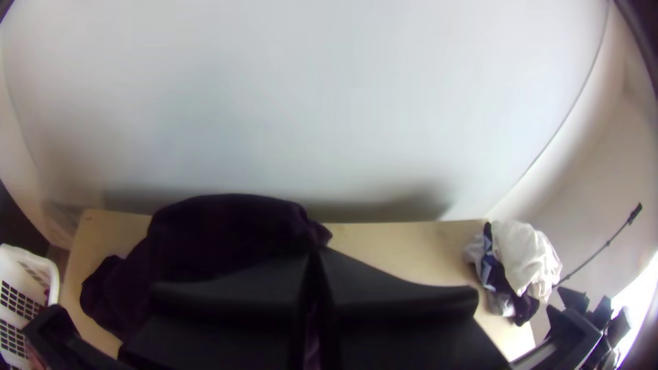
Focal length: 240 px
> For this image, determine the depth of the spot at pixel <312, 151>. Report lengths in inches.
20.0 inches
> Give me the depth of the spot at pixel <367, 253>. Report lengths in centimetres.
49.2 centimetres
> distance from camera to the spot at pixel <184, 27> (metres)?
0.259 metres
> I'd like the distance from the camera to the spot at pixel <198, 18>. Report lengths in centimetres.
25.6 centimetres
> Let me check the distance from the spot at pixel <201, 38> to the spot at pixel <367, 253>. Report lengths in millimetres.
518 millimetres
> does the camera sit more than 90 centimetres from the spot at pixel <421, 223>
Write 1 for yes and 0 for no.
0
